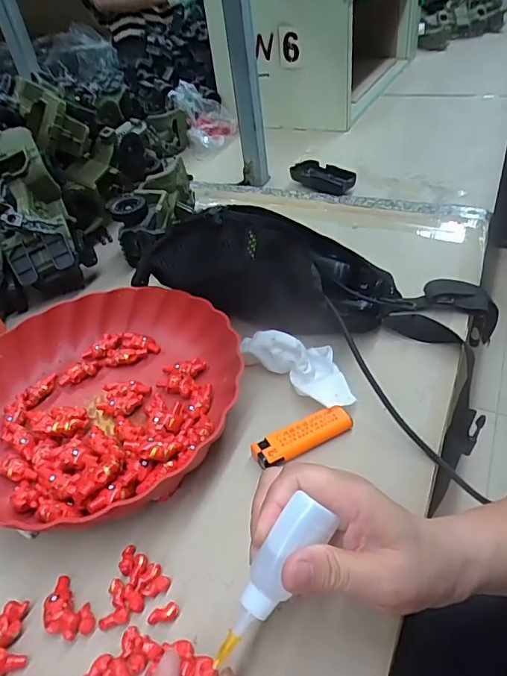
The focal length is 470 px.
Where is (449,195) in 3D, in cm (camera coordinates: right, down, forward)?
(28.9, -21.0, 68.5)

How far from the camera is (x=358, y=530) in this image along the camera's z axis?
238 mm

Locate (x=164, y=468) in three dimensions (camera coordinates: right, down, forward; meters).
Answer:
(-0.060, 0.088, 0.315)

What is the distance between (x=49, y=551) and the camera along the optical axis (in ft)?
1.05

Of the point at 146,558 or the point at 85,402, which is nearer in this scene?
the point at 146,558

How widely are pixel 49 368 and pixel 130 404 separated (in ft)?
0.40

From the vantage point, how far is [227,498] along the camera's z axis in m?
0.34

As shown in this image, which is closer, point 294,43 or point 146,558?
point 146,558

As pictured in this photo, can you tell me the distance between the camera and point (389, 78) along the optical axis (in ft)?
3.83

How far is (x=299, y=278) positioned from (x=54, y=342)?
0.26 m

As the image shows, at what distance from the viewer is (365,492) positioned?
0.24m

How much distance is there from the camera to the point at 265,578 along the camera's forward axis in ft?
0.74

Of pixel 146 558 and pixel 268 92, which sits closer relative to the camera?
pixel 146 558

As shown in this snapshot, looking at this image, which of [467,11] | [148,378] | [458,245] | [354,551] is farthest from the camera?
[467,11]

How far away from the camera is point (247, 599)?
229 millimetres

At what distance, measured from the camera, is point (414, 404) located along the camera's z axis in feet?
1.25

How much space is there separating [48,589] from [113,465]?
8.8cm

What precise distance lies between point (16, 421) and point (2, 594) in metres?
0.14

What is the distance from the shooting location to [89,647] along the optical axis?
0.27 meters

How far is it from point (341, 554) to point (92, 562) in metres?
0.18

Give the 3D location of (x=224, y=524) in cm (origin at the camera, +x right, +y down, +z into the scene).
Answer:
(-2.0, 13.0, 32.3)

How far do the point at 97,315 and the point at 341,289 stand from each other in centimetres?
24.6

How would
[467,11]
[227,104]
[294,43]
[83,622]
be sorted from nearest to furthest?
1. [83,622]
2. [294,43]
3. [227,104]
4. [467,11]
